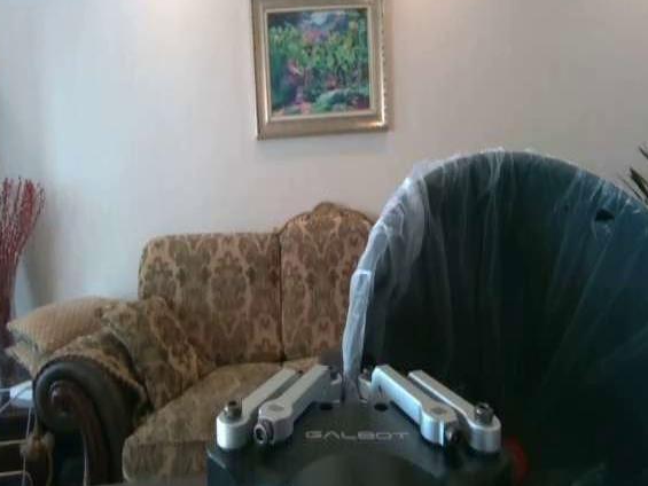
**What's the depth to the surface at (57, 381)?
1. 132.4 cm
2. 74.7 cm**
1. 132.4 cm

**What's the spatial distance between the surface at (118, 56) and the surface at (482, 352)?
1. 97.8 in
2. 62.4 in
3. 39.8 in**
1. 97.8 in

